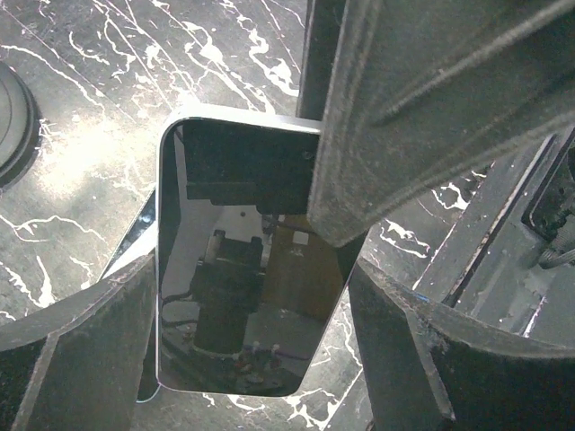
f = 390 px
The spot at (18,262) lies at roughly 25.2 cm from the camera.
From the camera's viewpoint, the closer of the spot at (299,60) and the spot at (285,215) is the spot at (285,215).
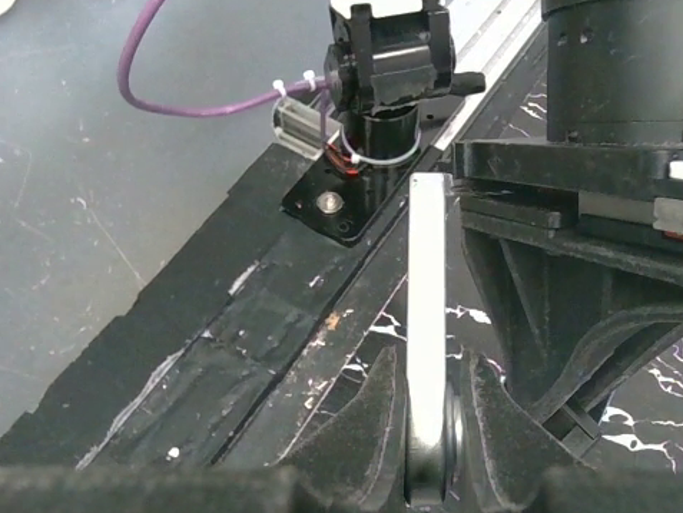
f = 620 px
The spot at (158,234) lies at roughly 49.8 cm from the camera.
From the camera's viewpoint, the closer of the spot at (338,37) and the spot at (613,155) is the spot at (613,155).
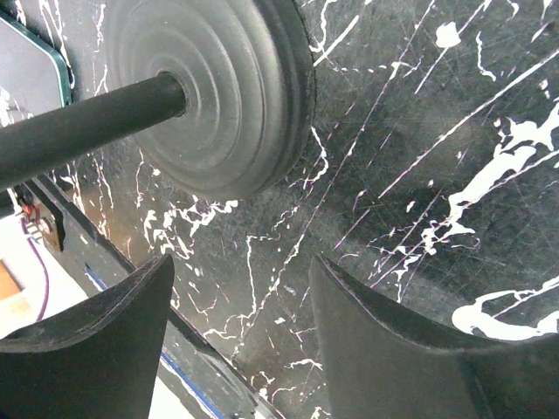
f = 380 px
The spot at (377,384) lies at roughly 7.6 cm from the camera.
